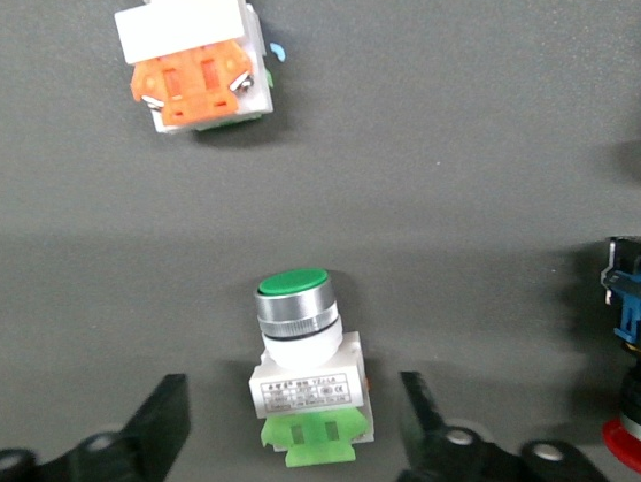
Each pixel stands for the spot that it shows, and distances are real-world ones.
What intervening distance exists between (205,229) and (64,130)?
0.063 metres

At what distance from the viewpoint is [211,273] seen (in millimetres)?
170

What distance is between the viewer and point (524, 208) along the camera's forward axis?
15.4 centimetres

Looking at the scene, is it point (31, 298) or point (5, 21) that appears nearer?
point (5, 21)

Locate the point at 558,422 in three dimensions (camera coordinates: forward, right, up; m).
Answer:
(0.169, 0.091, -0.070)

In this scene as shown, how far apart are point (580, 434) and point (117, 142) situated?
0.206 m

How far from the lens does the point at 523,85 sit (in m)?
0.146

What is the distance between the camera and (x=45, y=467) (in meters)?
0.109

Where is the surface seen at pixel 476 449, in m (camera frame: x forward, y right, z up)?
(0.106, 0.037, -0.050)

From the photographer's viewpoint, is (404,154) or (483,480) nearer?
(483,480)

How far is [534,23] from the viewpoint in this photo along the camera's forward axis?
14.2cm

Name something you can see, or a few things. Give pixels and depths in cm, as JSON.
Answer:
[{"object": "green-capped button", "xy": [300, 384], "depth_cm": 14.7}, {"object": "orange-topped white button", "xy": [198, 66], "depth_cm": 12.8}]

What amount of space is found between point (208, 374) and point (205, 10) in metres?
0.131

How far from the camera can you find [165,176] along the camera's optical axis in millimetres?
164

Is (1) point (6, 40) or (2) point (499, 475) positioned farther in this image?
(1) point (6, 40)

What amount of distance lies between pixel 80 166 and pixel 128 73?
3.9 cm

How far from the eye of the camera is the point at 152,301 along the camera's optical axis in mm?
174

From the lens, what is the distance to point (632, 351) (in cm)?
14.2
